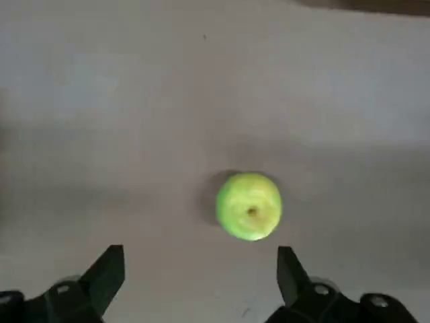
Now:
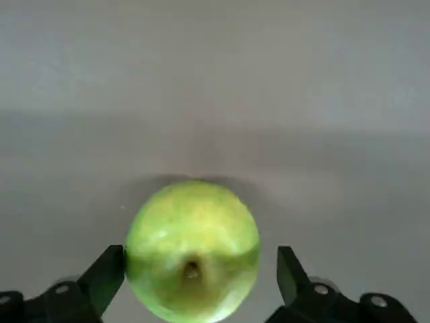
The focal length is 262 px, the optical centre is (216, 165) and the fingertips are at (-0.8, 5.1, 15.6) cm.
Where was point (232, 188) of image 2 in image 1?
[268, 176]
